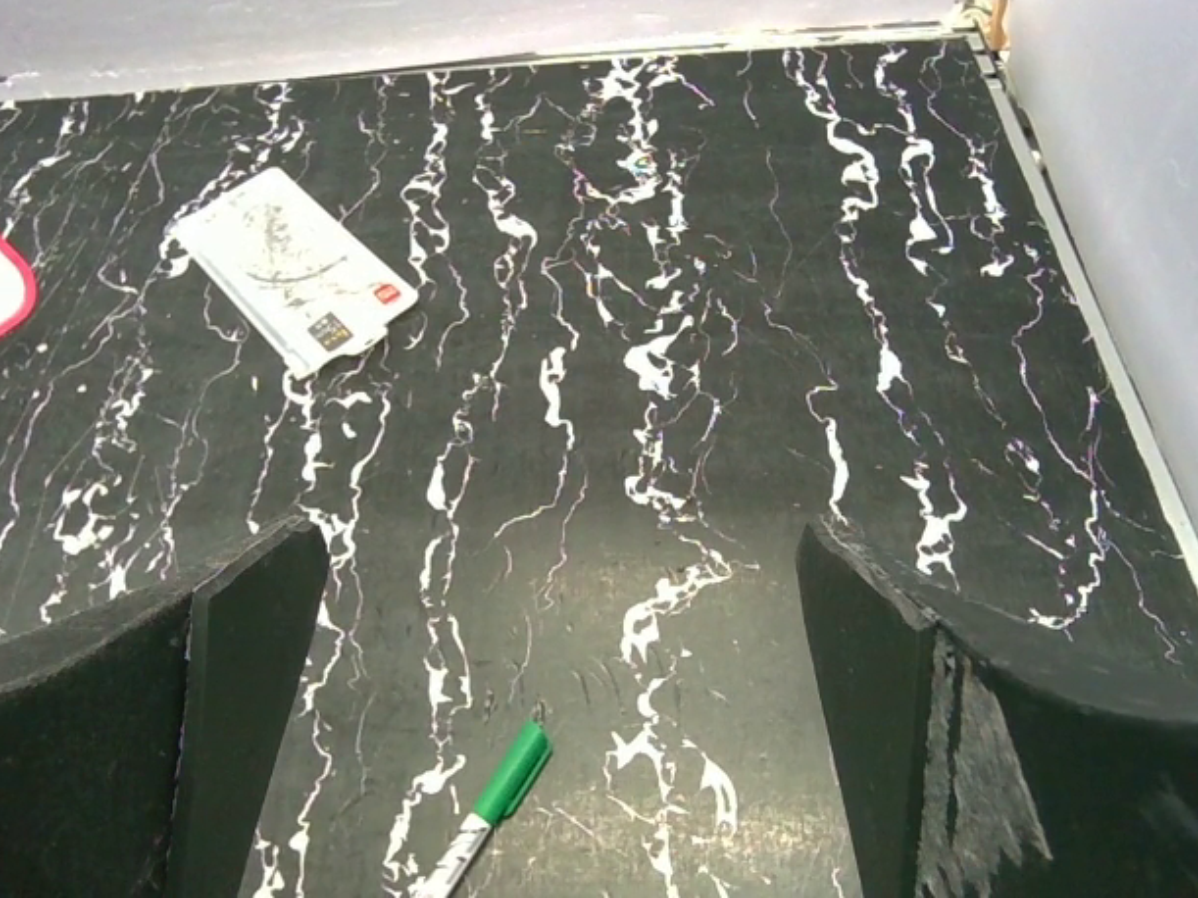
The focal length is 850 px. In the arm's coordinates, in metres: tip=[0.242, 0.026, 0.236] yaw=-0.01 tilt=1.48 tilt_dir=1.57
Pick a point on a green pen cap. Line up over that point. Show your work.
Green pen cap: at (499, 800)
Where the gripper would land: (630, 809)
Offset right in the picture ≈ -0.051 m
Offset up in the picture ≈ 0.002 m
Picture right, in the arm's axes = (cos(yaw), sin(yaw)) = (cos(-0.01), sin(-0.01)) = (1.000, -0.010)
Picture up, in the arm's axes = (-sin(yaw), cos(yaw)) = (0.010, 1.000)
Move = offset right × picture right + offset up × picture up = -0.051 × (1.000, -0.010) + 0.002 × (0.010, 1.000) = (-0.051, 0.003) m
Goal = tip + move = (0.242, 0.026) + (-0.051, 0.003) = (0.191, 0.029) m
Distance to move = √((-0.051)² + 0.003²) = 0.051 m
Lined up before the move (within 0.02 m)? 0.051 ≥ 0.02, so no
